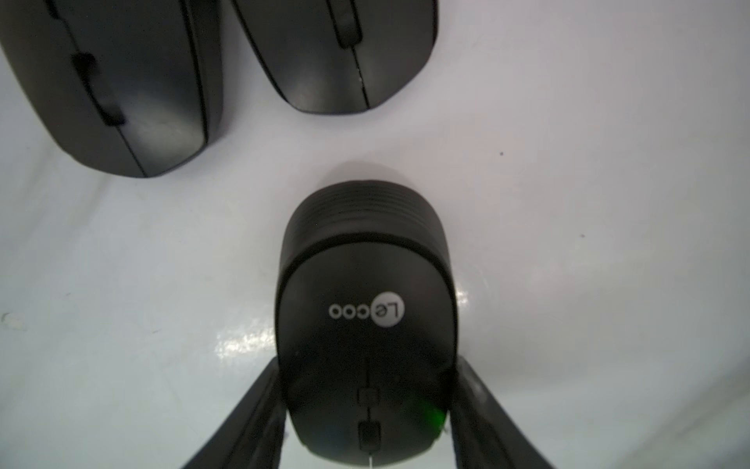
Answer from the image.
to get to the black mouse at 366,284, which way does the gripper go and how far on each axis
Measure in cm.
0.1 left, then 4.3 up, then 0.6 back
